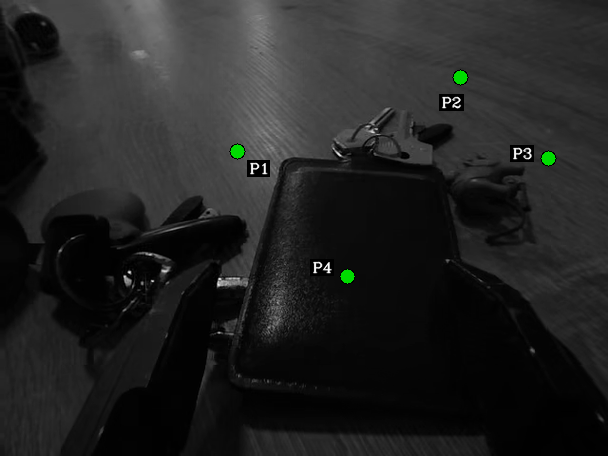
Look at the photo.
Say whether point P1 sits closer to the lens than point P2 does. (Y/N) Y
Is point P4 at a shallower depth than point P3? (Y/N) Y
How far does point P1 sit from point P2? 16.1 centimeters
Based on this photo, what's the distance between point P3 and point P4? 12.9 centimeters
